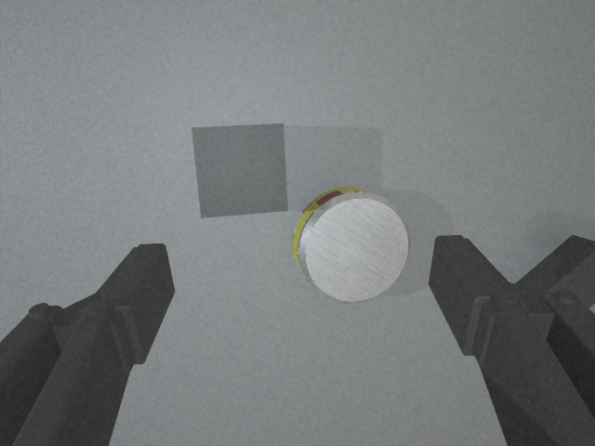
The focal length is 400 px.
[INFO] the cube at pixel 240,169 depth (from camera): 24.1 cm
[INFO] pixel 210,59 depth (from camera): 27.4 cm
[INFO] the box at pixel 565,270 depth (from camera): 33.4 cm
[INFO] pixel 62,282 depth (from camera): 28.9 cm
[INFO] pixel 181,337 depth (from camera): 31.4 cm
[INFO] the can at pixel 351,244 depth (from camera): 28.5 cm
